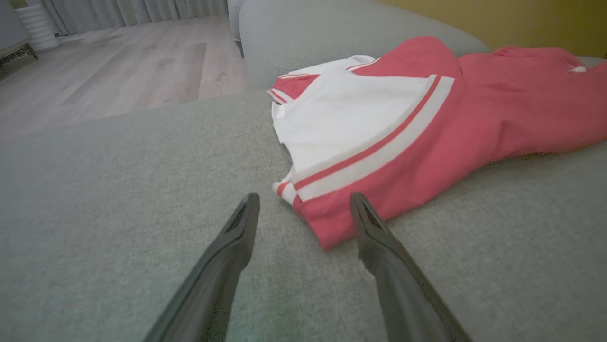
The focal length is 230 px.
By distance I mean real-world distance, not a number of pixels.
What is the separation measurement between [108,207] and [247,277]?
0.346 ft

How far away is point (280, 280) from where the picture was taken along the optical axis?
0.10 m

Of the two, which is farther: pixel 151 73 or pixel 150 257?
pixel 151 73

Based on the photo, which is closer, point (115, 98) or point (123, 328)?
point (123, 328)

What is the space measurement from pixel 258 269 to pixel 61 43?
350.6 cm

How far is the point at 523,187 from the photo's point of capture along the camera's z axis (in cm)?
13.3

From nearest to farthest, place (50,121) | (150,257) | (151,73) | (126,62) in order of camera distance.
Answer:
(150,257), (50,121), (151,73), (126,62)

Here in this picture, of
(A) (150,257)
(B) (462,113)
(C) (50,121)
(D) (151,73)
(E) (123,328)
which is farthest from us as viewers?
(D) (151,73)

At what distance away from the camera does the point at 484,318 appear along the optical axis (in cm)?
8.9

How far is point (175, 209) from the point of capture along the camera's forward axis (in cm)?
13.4

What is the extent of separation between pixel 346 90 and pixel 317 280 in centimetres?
14.5

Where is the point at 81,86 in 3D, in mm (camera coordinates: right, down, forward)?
(-1314, -561, 1304)

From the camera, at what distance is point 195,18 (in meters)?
2.66

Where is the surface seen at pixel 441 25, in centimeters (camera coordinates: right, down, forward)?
(35.3, -39.6, 57.2)

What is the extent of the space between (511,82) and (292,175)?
0.724 feet

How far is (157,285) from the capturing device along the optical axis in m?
0.10

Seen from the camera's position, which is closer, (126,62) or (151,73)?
(151,73)

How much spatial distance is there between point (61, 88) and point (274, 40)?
5.239 feet

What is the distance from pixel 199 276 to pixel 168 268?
0.06 meters

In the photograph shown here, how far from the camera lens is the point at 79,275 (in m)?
0.11

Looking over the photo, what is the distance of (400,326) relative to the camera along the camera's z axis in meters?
0.06

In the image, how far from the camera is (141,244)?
119 mm

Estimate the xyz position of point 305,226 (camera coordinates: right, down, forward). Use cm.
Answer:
(0.1, 2.4, 12.1)
